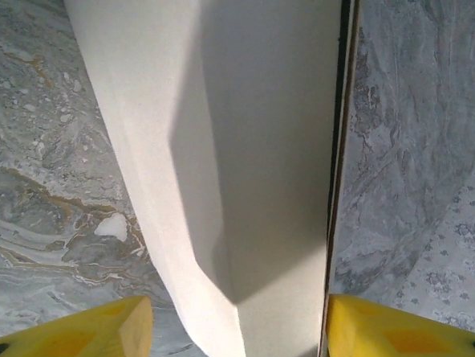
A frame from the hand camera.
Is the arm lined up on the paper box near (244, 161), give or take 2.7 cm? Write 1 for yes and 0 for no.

0

